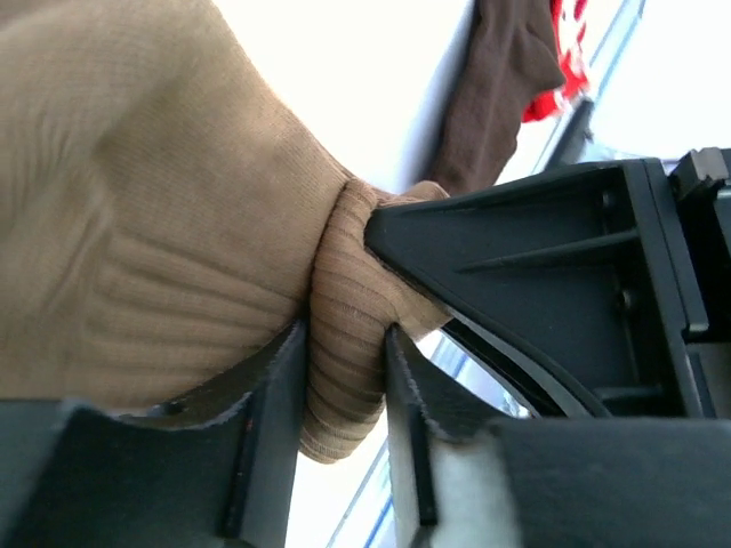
depth of point (571,208)
Give it in centimeters.
=> 13.2 cm.
point (244,440) further from lens than point (730,417)
Reply YES or NO.
=> NO.
How far from the camera would you say point (171,500) is, in centimeters?
=> 5.6 cm.
How far into the scene is point (476,102), counting from the camera, in centimeters?
=> 19.3 cm.
Point (127,140) and point (339,399): distance, in centimeters?
=> 9.0 cm.
Which one is less deep in the scene, point (127,140) or point (339,399)?
=> Point (127,140).
I'm wondering how far point (476,102) is from point (171,500). Give it in centimeters.
=> 18.7 cm.
